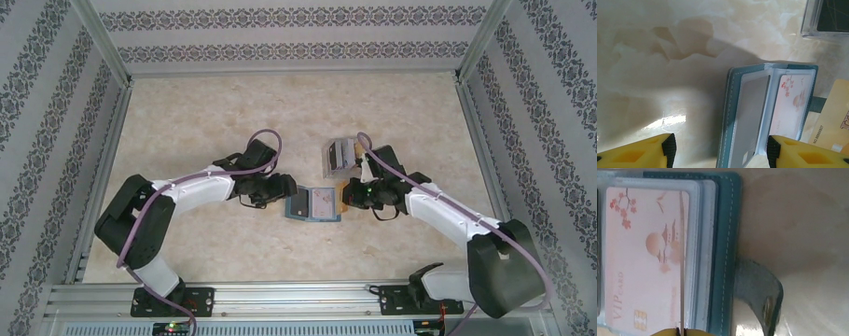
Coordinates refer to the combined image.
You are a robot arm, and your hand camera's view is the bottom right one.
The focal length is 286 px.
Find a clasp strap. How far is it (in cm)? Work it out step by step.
Pixel: (757, 292)
Edges: (737, 259), (778, 321)
Size in the image = sqrt((778 - 737)**2 + (321 - 259)**2) = 74 px
Physical size ~ 3.4 cm
Depth = focal length * physical size / size in the image = 286 * 3.4 / 74 = 13.1 cm
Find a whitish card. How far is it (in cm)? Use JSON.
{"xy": [645, 256], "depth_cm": 15.8}
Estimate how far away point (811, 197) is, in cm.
12.2
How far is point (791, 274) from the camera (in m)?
0.130
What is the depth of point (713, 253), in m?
0.138
